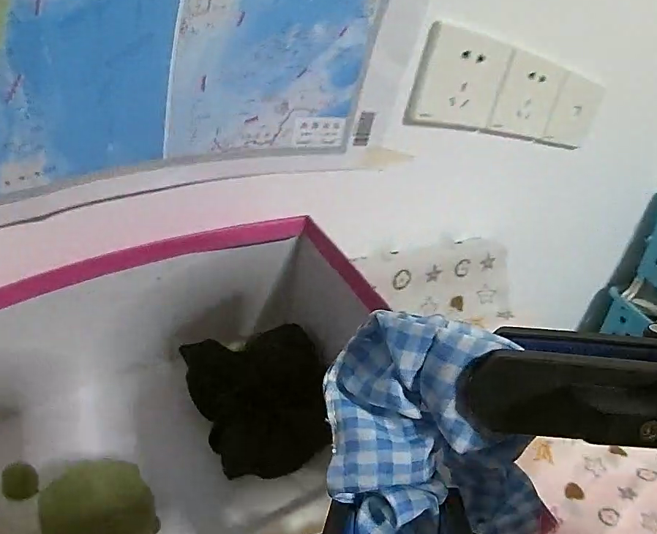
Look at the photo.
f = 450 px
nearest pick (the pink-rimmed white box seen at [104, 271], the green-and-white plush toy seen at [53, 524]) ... the green-and-white plush toy
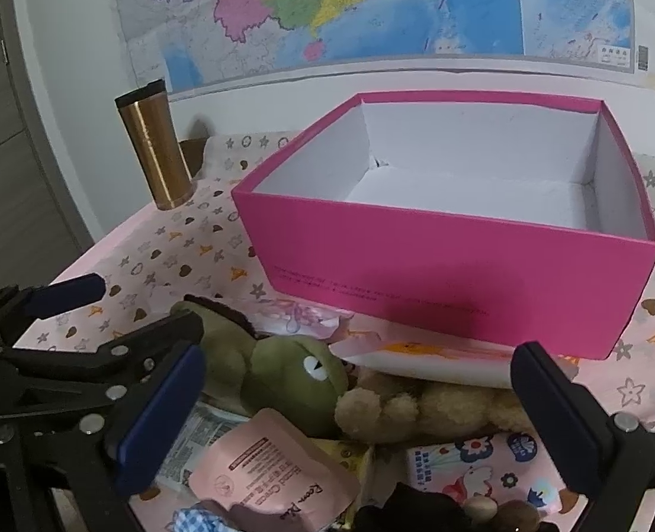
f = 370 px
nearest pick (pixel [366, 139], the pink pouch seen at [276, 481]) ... the pink pouch seen at [276, 481]
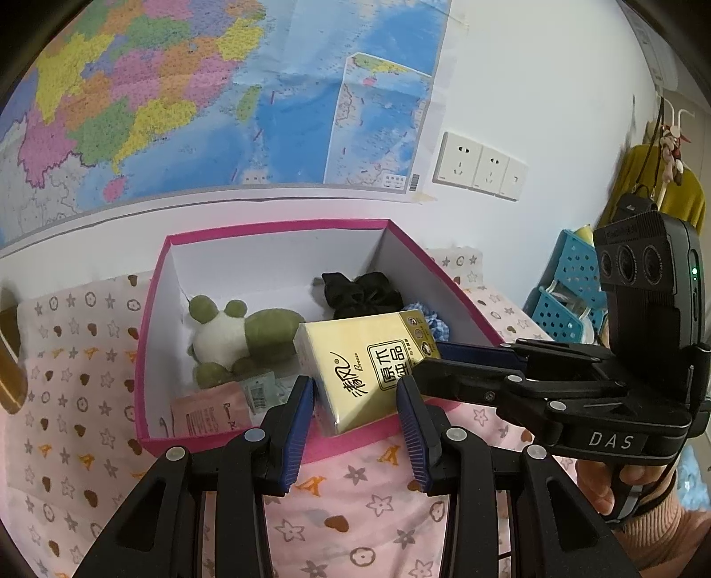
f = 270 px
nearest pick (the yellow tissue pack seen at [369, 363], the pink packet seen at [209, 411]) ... the yellow tissue pack
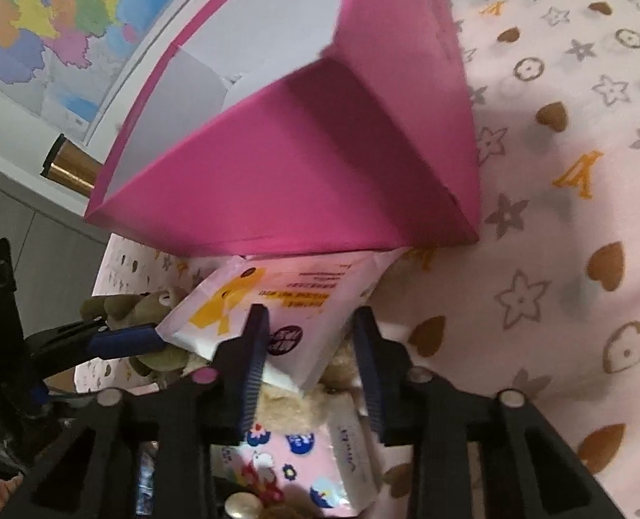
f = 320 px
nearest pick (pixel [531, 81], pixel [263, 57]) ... pixel [531, 81]
